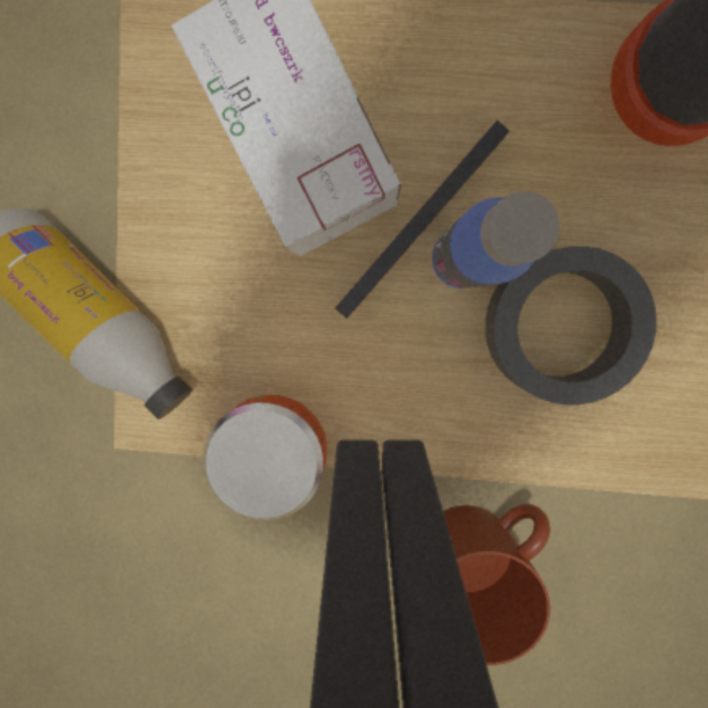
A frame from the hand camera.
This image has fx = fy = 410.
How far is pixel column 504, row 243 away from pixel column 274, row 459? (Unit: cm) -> 20cm
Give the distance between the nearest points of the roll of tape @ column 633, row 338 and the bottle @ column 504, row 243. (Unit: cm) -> 1cm
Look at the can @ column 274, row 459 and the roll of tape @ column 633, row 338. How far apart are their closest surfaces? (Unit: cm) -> 14cm
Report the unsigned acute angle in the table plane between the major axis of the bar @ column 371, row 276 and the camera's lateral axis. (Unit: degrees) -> 49 degrees
